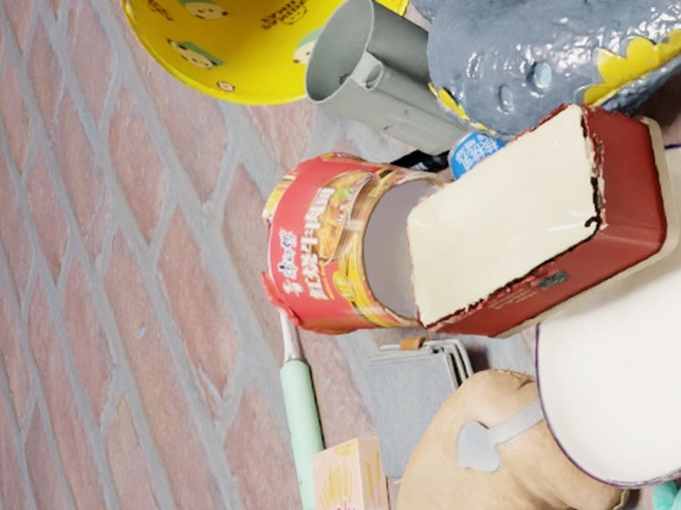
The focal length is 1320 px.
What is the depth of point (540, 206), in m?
0.714
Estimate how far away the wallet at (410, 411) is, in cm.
96.5
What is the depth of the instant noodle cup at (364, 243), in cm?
95.1
